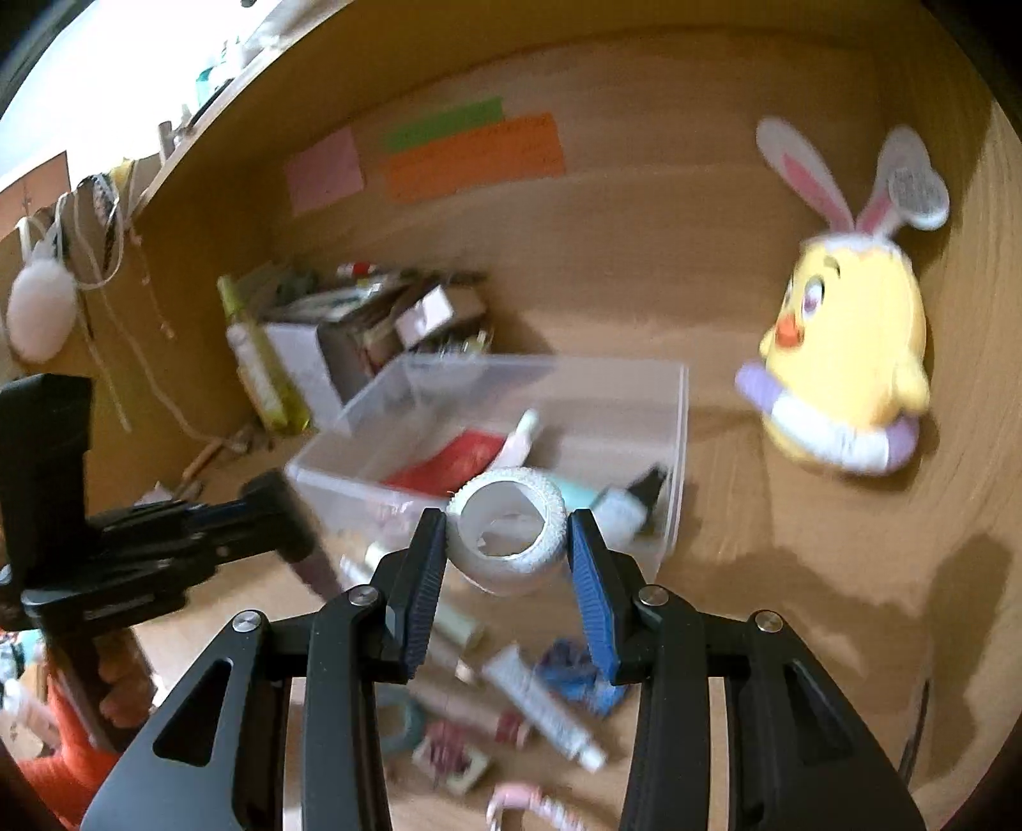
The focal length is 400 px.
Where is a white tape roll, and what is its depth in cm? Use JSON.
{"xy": [505, 491], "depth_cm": 12.7}
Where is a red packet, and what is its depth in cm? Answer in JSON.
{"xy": [470, 454], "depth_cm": 33.7}
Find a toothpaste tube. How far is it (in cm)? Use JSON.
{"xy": [505, 670], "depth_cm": 18.3}
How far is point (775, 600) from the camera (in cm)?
17.9
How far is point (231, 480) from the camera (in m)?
0.400
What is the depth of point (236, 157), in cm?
30.0
